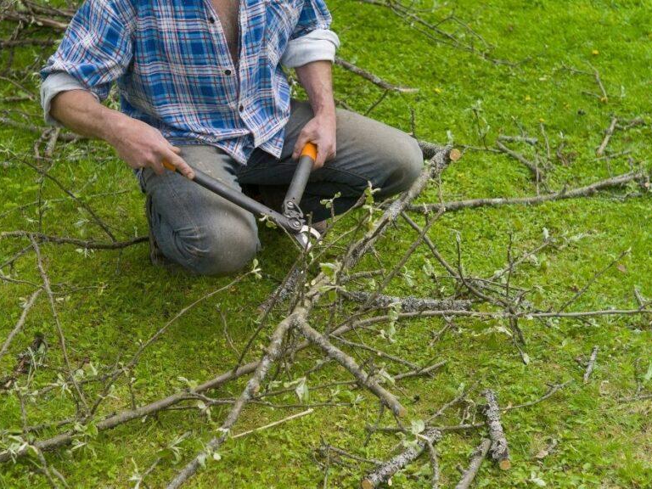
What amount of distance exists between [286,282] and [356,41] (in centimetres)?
240

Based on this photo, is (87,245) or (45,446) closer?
(45,446)

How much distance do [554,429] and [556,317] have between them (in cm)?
58

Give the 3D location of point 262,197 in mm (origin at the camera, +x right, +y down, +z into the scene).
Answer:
(-258, -192, 3440)

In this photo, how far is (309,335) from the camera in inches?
101

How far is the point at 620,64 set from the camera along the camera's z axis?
498cm

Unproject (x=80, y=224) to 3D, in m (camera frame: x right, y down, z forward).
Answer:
(-0.97, -0.08, 3.31)

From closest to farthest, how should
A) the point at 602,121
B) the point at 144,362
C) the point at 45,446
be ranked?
the point at 45,446
the point at 144,362
the point at 602,121

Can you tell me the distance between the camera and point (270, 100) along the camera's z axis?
10.4ft

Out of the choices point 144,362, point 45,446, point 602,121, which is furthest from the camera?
point 602,121

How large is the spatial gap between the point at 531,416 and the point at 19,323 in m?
1.67

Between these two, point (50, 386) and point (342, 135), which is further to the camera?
point (342, 135)

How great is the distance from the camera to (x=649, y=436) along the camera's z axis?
2784 mm

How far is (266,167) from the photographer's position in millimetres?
3234

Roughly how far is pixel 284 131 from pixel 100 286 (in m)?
0.93

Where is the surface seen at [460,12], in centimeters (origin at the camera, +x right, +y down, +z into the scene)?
(85, -148, 541)

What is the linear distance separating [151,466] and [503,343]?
1373 millimetres

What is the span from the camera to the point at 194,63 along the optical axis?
9.58ft

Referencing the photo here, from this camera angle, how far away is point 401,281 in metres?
3.44

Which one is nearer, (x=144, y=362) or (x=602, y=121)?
(x=144, y=362)

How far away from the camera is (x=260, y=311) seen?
321cm

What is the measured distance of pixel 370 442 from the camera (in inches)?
107

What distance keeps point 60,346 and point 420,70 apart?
109 inches
